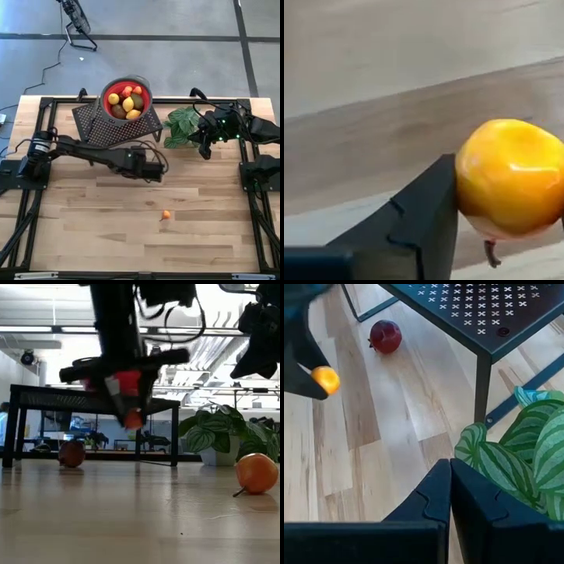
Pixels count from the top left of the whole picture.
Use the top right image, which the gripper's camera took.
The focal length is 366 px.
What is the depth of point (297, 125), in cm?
16.8
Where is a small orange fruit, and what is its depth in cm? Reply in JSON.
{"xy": [511, 179], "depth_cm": 8.0}
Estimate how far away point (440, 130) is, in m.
0.17
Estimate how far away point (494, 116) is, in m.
0.17
